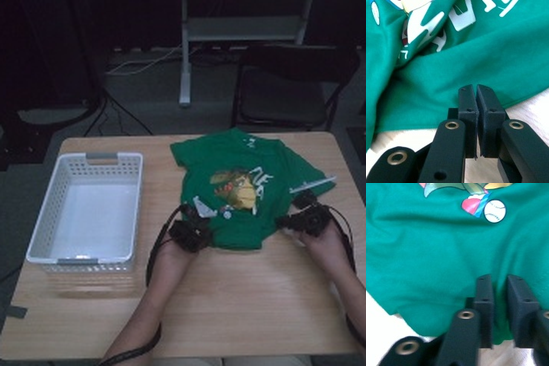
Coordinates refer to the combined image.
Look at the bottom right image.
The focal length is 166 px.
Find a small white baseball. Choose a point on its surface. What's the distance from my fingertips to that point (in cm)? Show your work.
Where the fingertips would meet: pixel (496, 284), depth ≈ 11.2 cm
Small white baseball: pixel (495, 211), depth ≈ 13.0 cm
Ahead = object depth - fingertip depth = 13.0 - 11.2 = 1.8 cm
Right of the fingertips ≈ 0.0 cm
Down from the fingertips ≈ -5.6 cm
Straight-line distance = sqrt(ahead^2 + right^2 + down^2) = sqrt(1.8^2 + 0.0^2 + (-5.6)^2) = 5.9 cm
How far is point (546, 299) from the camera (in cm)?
9.4
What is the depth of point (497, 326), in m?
0.087
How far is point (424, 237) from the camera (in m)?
0.130
